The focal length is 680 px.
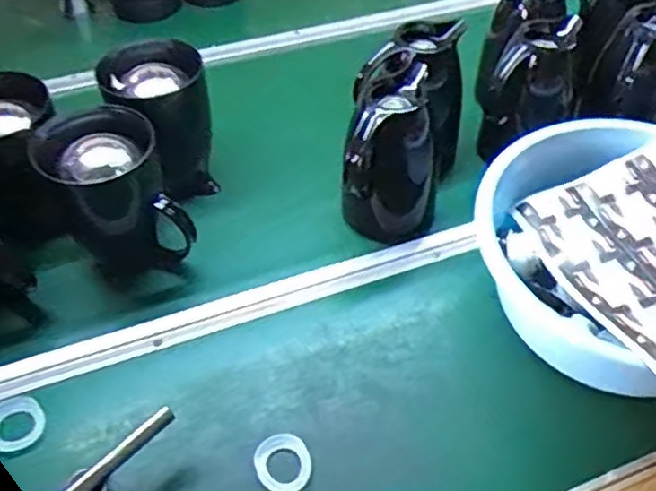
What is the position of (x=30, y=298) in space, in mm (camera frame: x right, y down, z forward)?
(-361, 65, 855)

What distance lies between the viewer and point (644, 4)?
94.3cm

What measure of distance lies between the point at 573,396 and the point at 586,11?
654 millimetres

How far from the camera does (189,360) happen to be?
0.803 meters

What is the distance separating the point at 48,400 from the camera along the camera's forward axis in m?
0.777

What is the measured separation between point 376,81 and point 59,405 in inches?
20.72

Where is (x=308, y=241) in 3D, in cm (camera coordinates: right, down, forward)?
(-2.6, -0.5, 90.1)

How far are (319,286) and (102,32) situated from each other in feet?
2.591

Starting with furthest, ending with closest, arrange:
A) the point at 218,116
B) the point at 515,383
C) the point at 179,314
the point at 218,116
the point at 179,314
the point at 515,383

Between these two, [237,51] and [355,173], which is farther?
[237,51]

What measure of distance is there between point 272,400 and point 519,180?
39.6 centimetres

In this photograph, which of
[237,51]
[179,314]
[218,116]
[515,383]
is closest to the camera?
[515,383]

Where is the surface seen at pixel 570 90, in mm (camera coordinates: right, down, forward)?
(341, -219, 941)

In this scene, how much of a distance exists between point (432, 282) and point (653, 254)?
0.261 meters

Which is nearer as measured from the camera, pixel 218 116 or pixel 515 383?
pixel 515 383

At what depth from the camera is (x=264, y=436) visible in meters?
0.730

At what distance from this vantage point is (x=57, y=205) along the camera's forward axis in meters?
0.854

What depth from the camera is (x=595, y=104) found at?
0.926m

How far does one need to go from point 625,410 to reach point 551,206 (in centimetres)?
25.8

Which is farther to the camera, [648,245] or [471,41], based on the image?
[471,41]

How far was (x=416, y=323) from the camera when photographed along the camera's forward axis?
2.687 feet

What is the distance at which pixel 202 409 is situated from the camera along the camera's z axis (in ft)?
2.469

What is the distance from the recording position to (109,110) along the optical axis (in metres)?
0.810
